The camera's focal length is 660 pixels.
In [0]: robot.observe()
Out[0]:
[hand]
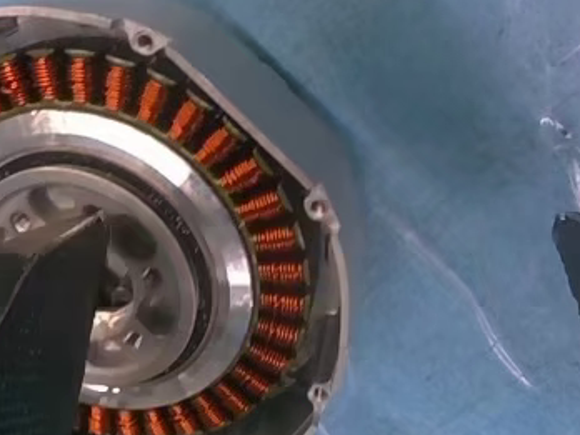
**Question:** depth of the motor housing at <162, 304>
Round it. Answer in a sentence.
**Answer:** The motor housing at <162, 304> appears at a camera distance of 11 centimeters.

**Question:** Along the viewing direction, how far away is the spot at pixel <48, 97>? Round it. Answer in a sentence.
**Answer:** The estimated depth of the spot at pixel <48, 97> from the camera is 10 centimeters.

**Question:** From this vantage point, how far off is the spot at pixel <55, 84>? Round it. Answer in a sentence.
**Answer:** The spot at pixel <55, 84> is at a depth of 10 centimeters.

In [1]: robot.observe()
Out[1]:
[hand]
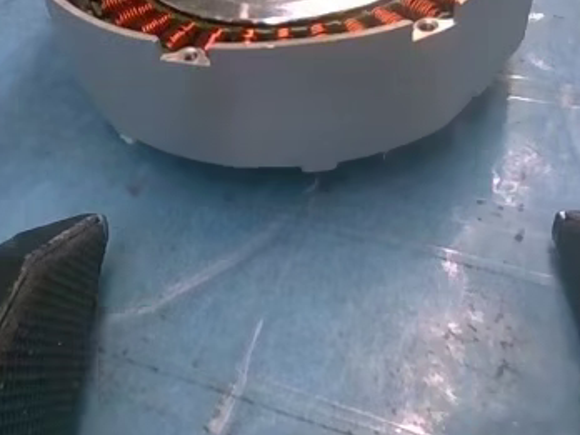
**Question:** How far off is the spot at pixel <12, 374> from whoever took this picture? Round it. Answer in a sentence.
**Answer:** The spot at pixel <12, 374> sits 7 centimeters from the camera.

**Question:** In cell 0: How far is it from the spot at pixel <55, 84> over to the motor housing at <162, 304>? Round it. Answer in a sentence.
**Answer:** The actual distance between the spot at pixel <55, 84> and the motor housing at <162, 304> is close to 4 centimeters.

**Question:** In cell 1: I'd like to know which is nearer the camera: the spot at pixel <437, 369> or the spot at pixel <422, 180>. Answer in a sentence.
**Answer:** Of the two, the spot at pixel <437, 369> and the spot at pixel <422, 180>, the one nearest the camera is the spot at pixel <437, 369>.

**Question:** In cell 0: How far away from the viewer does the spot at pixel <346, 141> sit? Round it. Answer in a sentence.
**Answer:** The range from the camera to the spot at pixel <346, 141> is 13 centimeters.

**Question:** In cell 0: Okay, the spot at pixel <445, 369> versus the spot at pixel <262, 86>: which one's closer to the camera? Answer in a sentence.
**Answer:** Checking the spot at pixel <445, 369> against the spot at pixel <262, 86>, the one with less depth is the spot at pixel <262, 86>.

